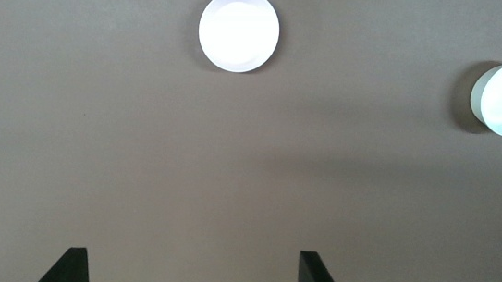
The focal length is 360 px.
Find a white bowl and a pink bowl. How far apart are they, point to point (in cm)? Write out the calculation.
White bowl: pixel (495, 100), depth ≈ 54.3 cm
Pink bowl: pixel (238, 30), depth ≈ 57.3 cm
Gap across the image ≈ 40.8 cm
Depth gap = 57.3 - 54.3 = 3.0 cm
Distance = √(gap across the image² + depth gap²) = √(40.8² + 3.0²) = 40.9 cm
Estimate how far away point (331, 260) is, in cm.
65.8
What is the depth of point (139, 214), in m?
0.662
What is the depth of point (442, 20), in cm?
55.3
